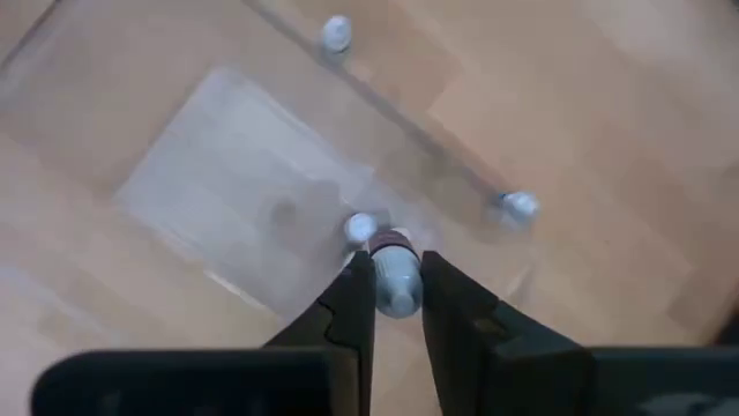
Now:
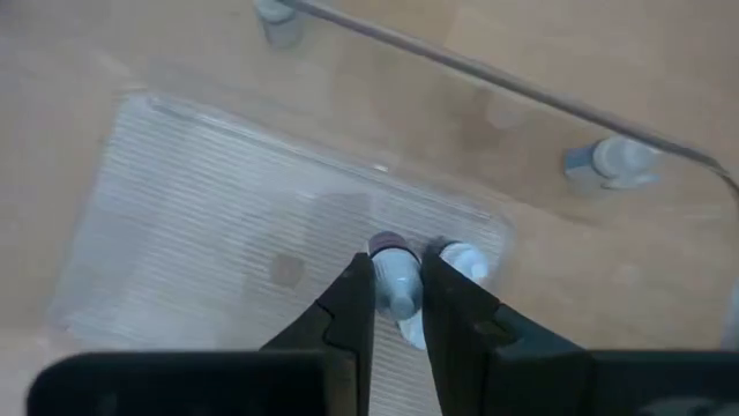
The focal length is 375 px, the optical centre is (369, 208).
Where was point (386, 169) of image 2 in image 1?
[369, 171]
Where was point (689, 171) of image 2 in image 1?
[565, 234]
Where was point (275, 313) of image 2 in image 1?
[268, 241]
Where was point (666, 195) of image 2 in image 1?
[546, 245]
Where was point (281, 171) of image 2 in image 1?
[300, 150]
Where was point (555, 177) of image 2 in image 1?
[478, 211]
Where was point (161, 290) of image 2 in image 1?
[197, 203]
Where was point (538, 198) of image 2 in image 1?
[463, 220]
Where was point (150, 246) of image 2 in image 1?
[199, 172]
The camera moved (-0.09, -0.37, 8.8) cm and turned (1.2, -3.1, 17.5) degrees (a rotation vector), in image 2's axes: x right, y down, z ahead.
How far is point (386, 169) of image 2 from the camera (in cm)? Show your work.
Same point in image 1: (369, 171)
Lens distortion: small
Without the rotation = (369, 171) rotated by (-1.2, 3.1, -17.5) degrees = (379, 177)
Shift in y = 177 - 169 = 8 px, too small to triangulate
Estimated depth ≈ 18.8 cm
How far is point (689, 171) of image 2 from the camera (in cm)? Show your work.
Same point in image 1: (565, 234)
Lens distortion: small
Without the rotation = (565, 234) rotated by (-1.2, 3.1, -17.5) degrees = (591, 178)
Shift in x = 591 - 689 = -98 px
Pixels from centre = 591 - 369 = 222 px
Depth = (focal length * move right - pixels from centre * move ahead) / shift = (375 * (-0.09) - 222 * 8.8) / (-98) = (-33.75 - 1953.6) / (-98) = -1987.35 / (-98) = 20.3 cm
